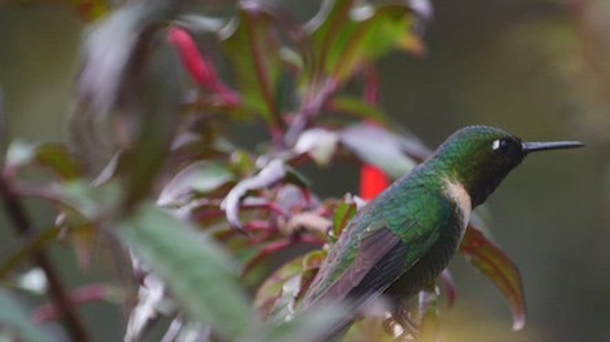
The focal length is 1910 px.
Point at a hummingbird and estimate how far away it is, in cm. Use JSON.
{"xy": [417, 225], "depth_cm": 52.1}
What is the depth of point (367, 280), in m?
0.498
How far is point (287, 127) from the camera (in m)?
0.546
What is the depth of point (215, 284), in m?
0.308
